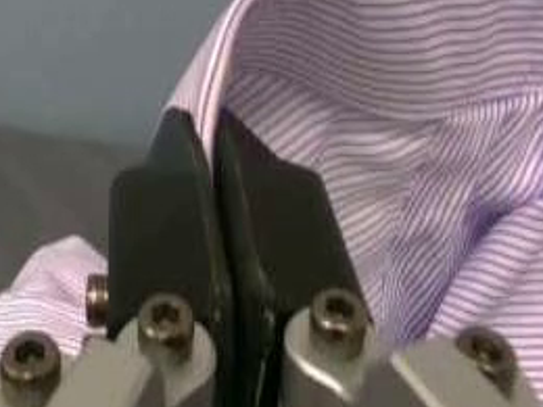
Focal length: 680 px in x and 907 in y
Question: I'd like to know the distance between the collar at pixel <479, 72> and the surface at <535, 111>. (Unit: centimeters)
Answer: 2.0 cm

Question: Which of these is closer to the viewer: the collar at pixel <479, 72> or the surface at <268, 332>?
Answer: The surface at <268, 332>

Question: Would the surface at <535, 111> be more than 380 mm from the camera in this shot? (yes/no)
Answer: No

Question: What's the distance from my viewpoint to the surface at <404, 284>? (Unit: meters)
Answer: 0.188 m

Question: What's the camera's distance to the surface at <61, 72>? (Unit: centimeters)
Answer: 50.5 cm

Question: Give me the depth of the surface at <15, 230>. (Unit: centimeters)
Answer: 42.9 cm

